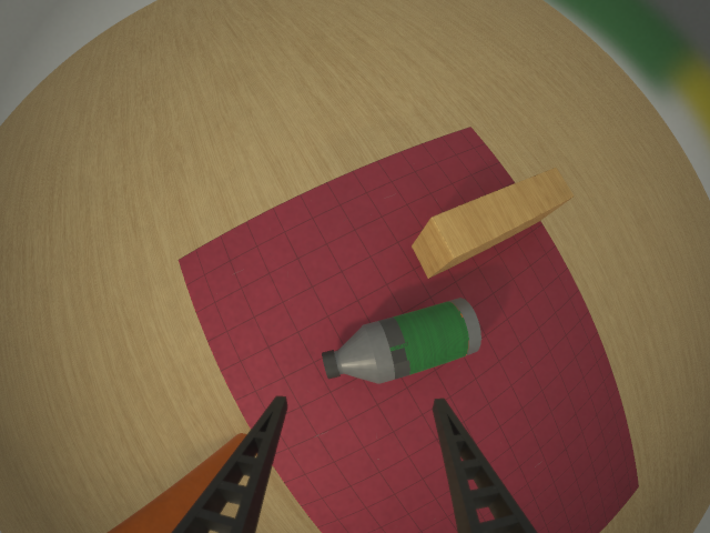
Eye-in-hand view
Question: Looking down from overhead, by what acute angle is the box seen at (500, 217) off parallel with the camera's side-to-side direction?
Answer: Roughly 25 degrees

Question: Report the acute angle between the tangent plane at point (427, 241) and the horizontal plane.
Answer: Roughly 90 degrees

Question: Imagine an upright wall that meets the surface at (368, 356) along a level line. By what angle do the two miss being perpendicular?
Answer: Roughly 31 degrees

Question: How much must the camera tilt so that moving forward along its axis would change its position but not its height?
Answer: Roughly 75 degrees

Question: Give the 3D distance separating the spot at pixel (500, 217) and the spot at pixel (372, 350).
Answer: Roughly 0.20 m

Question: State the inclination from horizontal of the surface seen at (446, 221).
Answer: Roughly 0 degrees

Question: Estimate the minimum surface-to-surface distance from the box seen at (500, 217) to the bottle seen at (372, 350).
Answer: Roughly 0.04 m

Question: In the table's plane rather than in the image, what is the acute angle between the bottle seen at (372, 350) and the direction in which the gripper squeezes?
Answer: Roughly 15 degrees

